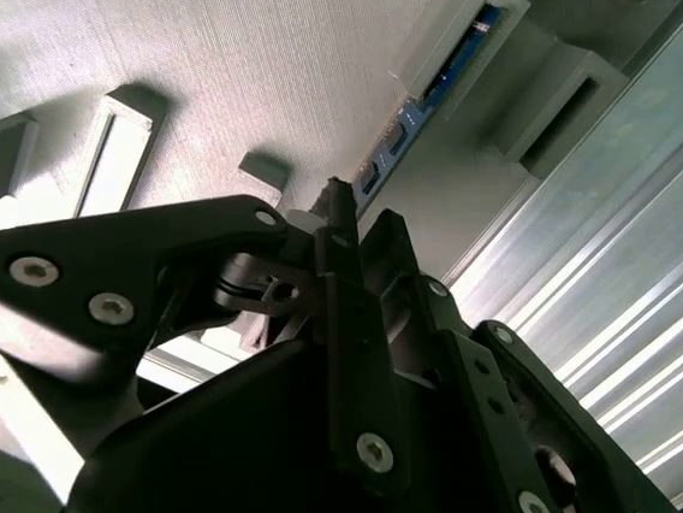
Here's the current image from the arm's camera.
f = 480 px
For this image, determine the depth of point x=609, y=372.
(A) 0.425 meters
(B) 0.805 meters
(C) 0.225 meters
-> C
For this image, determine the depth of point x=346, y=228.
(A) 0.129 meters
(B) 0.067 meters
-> A
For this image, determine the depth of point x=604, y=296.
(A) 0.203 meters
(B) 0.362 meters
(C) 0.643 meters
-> A
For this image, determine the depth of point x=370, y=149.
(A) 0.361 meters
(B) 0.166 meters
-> B
